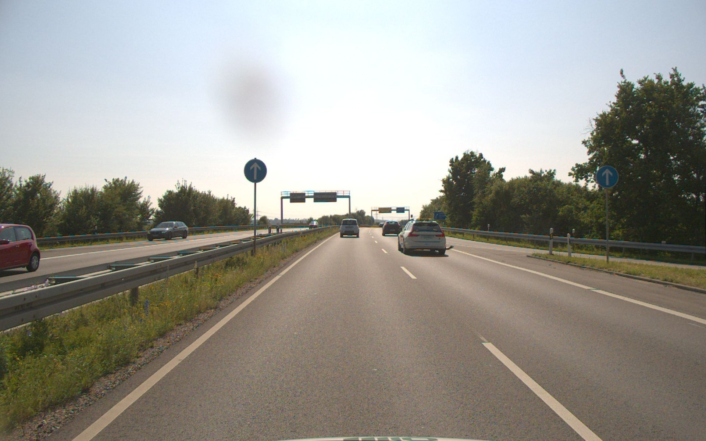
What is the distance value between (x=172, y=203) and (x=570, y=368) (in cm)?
7291

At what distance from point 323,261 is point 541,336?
44.1 ft

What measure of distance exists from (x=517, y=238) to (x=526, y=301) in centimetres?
3672

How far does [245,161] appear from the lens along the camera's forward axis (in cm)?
1964

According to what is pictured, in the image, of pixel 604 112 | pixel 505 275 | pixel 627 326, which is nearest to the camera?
pixel 627 326

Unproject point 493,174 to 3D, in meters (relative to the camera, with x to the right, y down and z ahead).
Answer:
(13.29, -4.05, 58.62)

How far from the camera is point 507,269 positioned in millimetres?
18379

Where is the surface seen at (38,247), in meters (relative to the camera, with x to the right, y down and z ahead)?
(-10.27, 0.92, 19.02)

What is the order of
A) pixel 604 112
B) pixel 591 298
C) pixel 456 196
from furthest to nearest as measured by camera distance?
pixel 456 196 > pixel 604 112 > pixel 591 298

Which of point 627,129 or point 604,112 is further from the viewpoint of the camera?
point 604,112

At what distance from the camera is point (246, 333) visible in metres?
7.71

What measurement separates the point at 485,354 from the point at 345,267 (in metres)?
11.6

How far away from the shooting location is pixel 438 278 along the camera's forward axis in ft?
50.6

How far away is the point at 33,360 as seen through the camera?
5989 mm

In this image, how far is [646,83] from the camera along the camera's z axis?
33154 mm

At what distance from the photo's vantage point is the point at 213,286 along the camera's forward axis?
11073 millimetres

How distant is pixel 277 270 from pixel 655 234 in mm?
24493

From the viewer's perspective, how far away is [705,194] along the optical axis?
30688 millimetres

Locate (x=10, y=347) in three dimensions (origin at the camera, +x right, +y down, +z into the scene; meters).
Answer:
(-3.55, 1.27, 6.06)

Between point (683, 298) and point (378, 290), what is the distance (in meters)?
6.18

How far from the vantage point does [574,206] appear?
3958 cm

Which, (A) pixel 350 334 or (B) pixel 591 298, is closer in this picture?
(A) pixel 350 334

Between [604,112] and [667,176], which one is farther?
[604,112]
